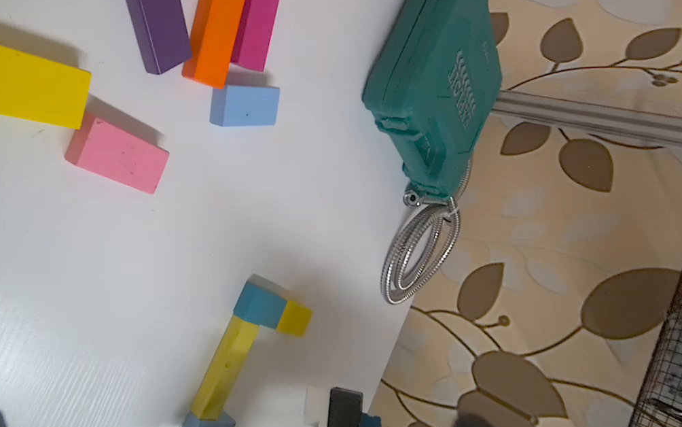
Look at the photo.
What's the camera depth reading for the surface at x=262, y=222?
Maybe 0.405 m.
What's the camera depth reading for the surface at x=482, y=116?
Maybe 0.659 m.
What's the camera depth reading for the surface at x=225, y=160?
Maybe 0.339 m.
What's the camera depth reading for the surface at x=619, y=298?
Maybe 0.808 m.
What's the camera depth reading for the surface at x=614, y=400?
Maybe 0.777 m.
